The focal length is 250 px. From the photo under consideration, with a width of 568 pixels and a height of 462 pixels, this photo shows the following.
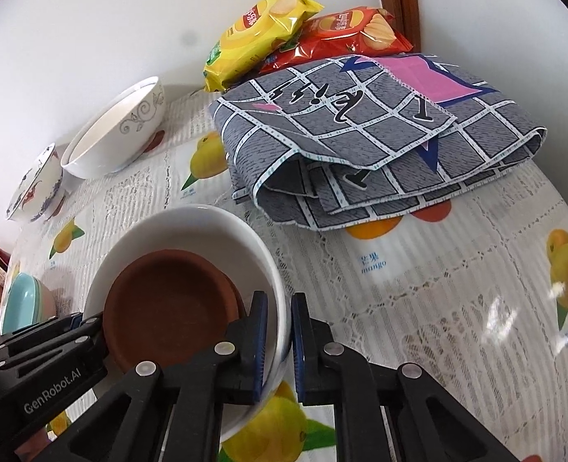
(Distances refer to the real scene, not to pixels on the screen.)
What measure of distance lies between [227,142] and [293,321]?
12.6cm

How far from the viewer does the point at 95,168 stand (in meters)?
0.257

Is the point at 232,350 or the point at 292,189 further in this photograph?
the point at 292,189

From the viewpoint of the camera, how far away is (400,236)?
0.153 m

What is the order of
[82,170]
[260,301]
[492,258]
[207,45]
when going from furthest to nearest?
[207,45]
[82,170]
[492,258]
[260,301]

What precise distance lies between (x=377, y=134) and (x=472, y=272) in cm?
11.6

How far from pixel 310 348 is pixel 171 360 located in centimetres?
7.5

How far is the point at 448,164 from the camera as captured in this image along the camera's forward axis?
149 mm

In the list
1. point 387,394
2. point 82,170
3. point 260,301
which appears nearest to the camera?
point 387,394

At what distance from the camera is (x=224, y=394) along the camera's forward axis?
0.062 m

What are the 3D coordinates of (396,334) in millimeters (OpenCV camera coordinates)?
(63, 57, 124)

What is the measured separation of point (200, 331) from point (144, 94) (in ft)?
1.282

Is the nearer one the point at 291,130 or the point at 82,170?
the point at 291,130

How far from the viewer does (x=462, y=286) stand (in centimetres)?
12.5

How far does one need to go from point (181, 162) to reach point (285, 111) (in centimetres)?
12.9

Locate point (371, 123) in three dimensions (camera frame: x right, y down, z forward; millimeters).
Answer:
(67, -83, 176)

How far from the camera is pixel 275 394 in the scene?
0.405 ft

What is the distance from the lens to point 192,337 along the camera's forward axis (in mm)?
113

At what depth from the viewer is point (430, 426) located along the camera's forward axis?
4.1cm

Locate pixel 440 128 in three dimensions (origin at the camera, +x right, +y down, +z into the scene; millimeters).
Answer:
(115, -75, 150)

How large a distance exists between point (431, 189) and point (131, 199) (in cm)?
29.0

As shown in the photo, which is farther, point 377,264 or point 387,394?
point 377,264

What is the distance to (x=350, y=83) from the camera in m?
0.195
